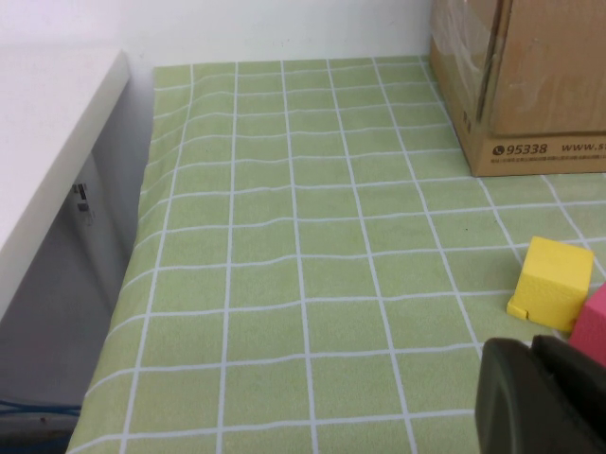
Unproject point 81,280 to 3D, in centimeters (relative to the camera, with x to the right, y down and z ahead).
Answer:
(-31.9, 6.6, 84.2)

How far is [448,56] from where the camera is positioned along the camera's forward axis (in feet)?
1.71

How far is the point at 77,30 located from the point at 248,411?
482 mm

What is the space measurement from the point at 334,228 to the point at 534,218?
0.14m

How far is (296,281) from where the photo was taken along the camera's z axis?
381mm

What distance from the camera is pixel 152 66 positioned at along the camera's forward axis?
0.64 meters

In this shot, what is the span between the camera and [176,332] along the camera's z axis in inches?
13.89

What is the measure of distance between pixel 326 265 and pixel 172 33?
358 mm

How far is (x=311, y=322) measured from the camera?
1.160 ft

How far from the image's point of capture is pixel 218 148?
20.11 inches

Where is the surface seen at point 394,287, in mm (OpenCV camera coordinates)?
(61, 34, 373)

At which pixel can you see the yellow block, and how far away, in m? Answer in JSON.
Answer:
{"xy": [554, 284], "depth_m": 0.323}

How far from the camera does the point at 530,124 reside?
0.42 m

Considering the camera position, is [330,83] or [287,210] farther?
[330,83]

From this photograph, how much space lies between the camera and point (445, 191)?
0.45 m

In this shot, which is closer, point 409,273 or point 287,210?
point 409,273

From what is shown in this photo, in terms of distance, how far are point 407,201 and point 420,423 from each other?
0.19 metres

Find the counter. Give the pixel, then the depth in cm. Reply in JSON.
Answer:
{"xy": [284, 284], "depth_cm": 37.9}

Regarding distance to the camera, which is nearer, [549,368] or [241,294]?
[549,368]
